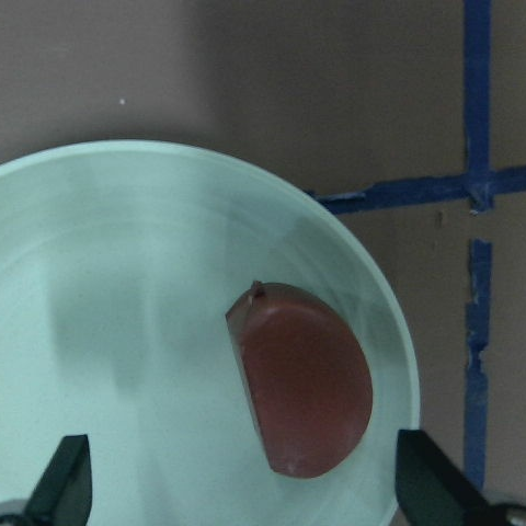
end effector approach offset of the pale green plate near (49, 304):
27 millimeters
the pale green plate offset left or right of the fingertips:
67 millimeters left
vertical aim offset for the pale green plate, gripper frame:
41 millimeters up
